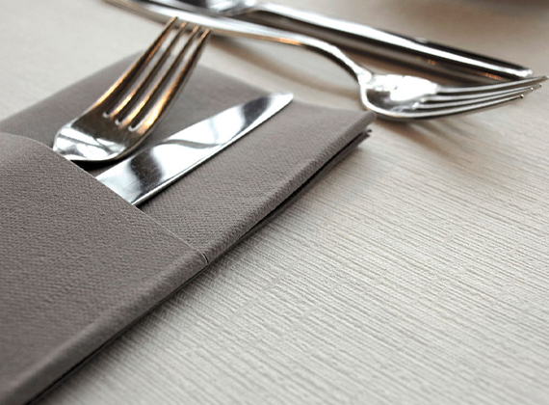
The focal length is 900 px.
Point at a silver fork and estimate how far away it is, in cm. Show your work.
Pixel: (134, 98)
Edge pixels: (74, 160), (203, 29)
Size in pixels = sqrt((203 - 74)^2 + (160 - 29)^2) = 184 px
Physical size ≈ 6.7 cm
Distance from the camera = focal length * physical size / size in pixels = 900 * 6.7 / 184 = 32.8 cm
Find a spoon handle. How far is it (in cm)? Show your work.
Pixel: (384, 43)
Edge pixels: (237, 14), (529, 75)
Size in pixels = sqrt((529 - 237)^2 + (75 - 14)^2) = 298 px
Physical size ≈ 13.1 cm
Distance from the camera = focal length * physical size / size in pixels = 900 * 13.1 / 298 = 39.6 cm
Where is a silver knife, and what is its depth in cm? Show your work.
Pixel: (188, 148)
Edge pixels: (111, 189), (292, 94)
Size in pixels = sqrt((292 - 111)^2 + (189 - 94)^2) = 204 px
Physical size ≈ 6.9 cm
Distance from the camera = focal length * physical size / size in pixels = 900 * 6.9 / 204 = 30.4 cm
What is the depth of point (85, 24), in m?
0.436
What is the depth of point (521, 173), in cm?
31.9
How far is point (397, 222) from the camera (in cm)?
29.9
